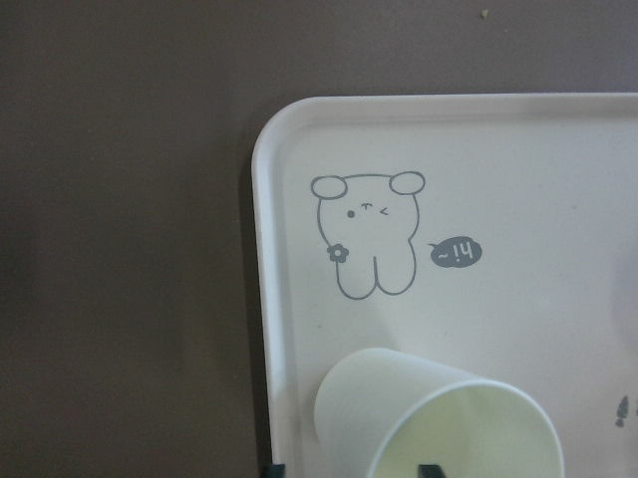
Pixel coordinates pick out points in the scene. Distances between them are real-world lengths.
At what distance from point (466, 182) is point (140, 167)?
0.538 ft

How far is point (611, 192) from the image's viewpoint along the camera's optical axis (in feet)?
0.858

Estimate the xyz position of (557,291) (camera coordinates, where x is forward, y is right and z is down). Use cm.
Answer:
(25.2, 13.0, 2.7)

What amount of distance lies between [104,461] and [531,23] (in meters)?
0.314

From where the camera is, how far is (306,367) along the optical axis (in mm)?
226

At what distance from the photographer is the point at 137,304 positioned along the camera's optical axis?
0.214 m

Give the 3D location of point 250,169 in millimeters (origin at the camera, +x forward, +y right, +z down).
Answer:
(227, -34, -35)

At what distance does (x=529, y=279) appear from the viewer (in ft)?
0.819

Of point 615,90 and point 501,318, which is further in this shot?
point 615,90

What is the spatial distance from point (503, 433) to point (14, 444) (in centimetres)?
21.8

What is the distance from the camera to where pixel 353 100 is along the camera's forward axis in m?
0.229

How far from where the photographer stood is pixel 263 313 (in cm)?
21.8

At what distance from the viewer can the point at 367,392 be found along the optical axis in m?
0.193

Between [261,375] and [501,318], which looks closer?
[261,375]

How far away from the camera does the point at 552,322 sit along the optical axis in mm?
251

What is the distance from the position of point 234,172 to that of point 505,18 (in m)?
0.173

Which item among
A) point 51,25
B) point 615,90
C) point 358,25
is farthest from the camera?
point 615,90

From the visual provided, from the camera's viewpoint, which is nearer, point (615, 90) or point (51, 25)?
point (51, 25)

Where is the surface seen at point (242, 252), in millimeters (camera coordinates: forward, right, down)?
(224, -37, 5)

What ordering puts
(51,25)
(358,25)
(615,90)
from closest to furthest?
(51,25) → (358,25) → (615,90)

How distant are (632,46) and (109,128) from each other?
294 millimetres

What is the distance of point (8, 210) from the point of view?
8.10 inches

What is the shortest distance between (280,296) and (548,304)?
0.146 metres
